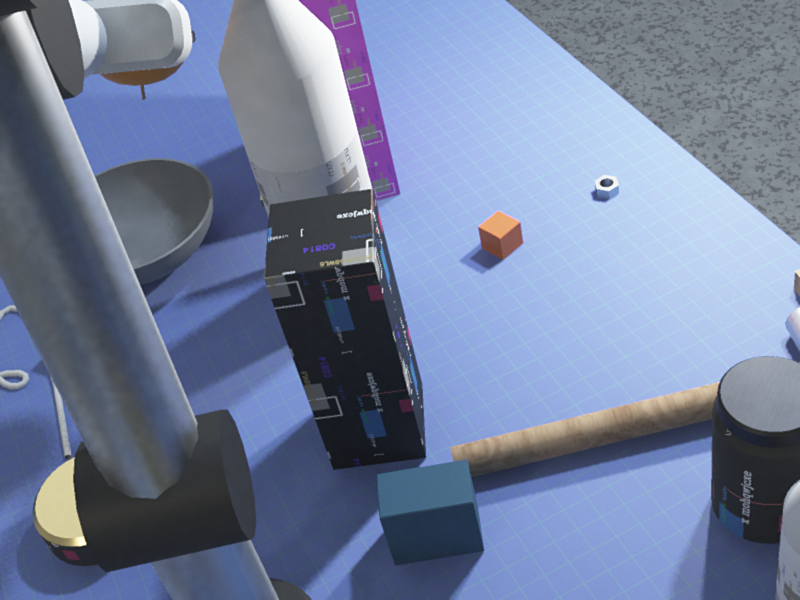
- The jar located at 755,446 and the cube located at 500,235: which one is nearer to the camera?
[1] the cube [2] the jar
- [2]
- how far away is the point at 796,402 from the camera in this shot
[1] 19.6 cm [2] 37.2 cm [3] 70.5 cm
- [3]
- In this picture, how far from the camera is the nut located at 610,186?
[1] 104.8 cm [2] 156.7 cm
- [1]
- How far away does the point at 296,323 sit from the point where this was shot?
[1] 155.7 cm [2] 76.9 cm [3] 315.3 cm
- [2]
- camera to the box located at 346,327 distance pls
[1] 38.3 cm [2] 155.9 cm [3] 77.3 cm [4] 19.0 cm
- [3]
